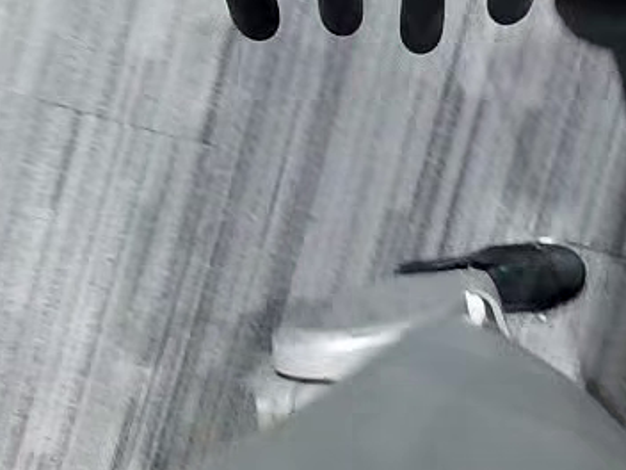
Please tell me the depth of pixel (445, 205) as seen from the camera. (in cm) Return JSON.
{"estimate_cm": 57.9}
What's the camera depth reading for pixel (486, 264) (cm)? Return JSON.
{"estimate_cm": 50.0}
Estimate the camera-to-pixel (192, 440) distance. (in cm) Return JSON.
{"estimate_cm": 65.4}
